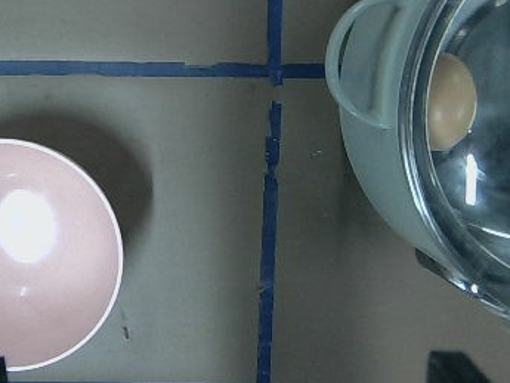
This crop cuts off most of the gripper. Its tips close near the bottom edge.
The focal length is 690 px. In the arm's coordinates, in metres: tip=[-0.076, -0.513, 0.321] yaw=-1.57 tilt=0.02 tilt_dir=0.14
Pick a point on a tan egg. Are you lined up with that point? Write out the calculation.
Tan egg: pixel (453, 93)
Spot straight below the gripper: (181, 164)
Offset right in the picture ≈ 0.156 m
Offset up in the picture ≈ 0.051 m
Picture right, in the arm's axes = (cos(yaw), sin(yaw)) = (cos(-1.57), sin(-1.57)) = (0.001, -1.000)
Picture up, in the arm's axes = (-sin(yaw), cos(yaw)) = (1.000, 0.001)
Move = offset right * picture right + offset up * picture up = 0.156 * (0.001, -1.000) + 0.051 * (1.000, 0.001) = (0.051, -0.156) m
Goal = tip + move = (-0.076, -0.513) + (0.051, -0.156) = (-0.025, -0.669) m
Distance to move = sqrt(0.051^2 + (-0.156)^2) = 0.164 m
Lined up (within 0.02 m)? 0.164 >= 0.02, so no
